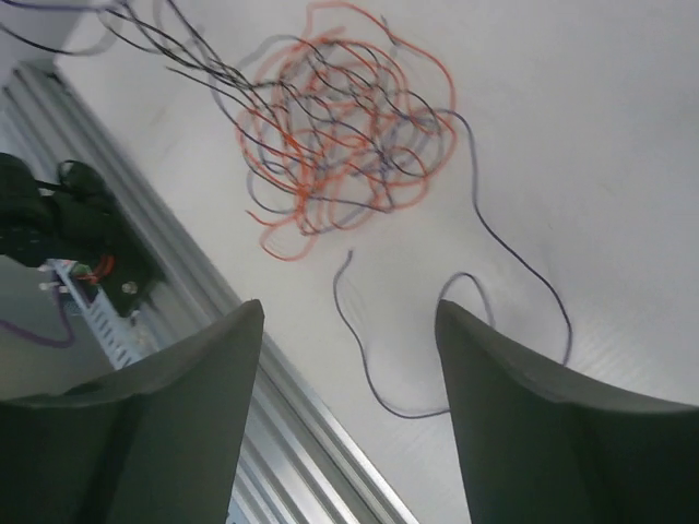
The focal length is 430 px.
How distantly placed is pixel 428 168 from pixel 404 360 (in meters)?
0.15

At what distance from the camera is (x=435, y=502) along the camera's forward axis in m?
0.32

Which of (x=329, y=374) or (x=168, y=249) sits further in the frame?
(x=168, y=249)

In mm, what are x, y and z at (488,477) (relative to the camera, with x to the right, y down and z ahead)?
(31, 48, 96)

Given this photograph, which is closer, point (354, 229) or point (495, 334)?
point (495, 334)

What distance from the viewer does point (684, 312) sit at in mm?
266

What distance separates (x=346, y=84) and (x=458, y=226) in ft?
0.54

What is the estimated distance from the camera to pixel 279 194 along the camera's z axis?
0.39 meters

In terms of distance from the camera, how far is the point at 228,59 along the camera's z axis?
43.0 cm

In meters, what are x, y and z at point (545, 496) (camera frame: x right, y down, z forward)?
(0.032, 0.038, 0.070)

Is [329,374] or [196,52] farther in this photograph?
[196,52]

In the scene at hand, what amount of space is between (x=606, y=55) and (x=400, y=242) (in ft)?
0.64

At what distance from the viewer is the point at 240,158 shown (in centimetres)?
41.3

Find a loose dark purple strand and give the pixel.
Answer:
[366, 361]

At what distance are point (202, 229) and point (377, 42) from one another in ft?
0.79

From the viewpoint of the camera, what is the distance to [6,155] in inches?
14.75

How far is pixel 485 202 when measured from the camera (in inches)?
12.61

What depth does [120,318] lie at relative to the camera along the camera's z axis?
1.500ft
